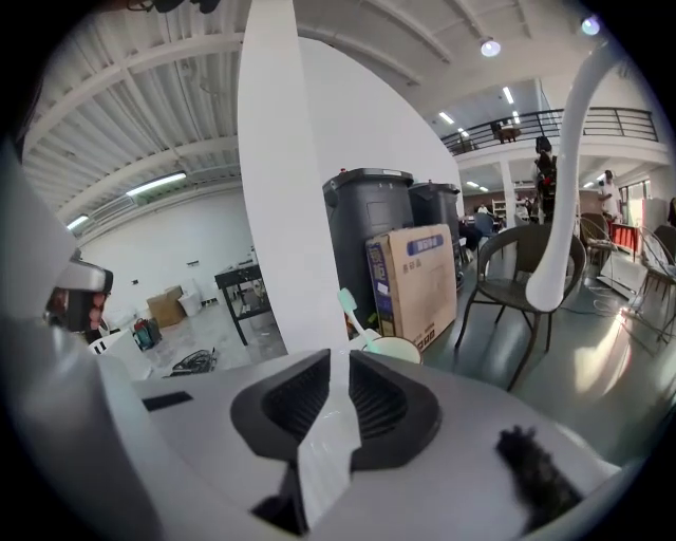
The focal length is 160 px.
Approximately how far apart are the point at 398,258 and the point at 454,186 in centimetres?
116.5

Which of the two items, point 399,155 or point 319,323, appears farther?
point 399,155

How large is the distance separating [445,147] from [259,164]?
155.99 inches

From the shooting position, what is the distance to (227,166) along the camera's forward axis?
2524mm

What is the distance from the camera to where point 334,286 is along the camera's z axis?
1.818 ft

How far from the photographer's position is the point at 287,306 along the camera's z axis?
0.481m

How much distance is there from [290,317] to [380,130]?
7.344 ft

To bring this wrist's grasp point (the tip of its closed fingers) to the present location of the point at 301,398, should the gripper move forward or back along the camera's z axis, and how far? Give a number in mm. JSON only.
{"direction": "back", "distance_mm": 34}

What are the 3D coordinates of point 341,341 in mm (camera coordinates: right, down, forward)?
(8, 287, 611)

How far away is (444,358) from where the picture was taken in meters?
0.727

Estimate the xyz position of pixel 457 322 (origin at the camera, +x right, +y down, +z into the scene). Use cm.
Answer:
(87.2, 38.5, 99.0)

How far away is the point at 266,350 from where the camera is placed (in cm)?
152.1

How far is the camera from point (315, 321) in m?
0.536

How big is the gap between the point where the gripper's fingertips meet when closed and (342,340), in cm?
55.6

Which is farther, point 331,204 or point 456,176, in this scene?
point 456,176

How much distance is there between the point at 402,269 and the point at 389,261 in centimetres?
8.0

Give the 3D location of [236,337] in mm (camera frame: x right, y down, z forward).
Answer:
(-1355, 876, 1784)

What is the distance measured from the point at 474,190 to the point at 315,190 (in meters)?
7.097

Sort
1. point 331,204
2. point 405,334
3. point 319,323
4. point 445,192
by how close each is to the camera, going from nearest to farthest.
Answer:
point 319,323 → point 405,334 → point 331,204 → point 445,192

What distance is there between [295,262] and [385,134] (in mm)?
2115

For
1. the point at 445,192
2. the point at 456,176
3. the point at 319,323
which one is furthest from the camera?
the point at 456,176

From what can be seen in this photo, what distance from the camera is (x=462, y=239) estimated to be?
2246mm

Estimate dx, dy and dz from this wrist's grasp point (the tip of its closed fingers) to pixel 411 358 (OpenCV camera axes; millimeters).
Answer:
(96, 56, 67)

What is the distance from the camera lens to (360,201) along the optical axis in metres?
0.774

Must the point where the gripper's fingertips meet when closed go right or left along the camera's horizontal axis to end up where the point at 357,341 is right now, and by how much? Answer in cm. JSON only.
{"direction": "right", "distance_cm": 4.5}

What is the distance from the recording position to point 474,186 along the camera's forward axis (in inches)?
173.76

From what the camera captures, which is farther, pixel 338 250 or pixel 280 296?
pixel 338 250
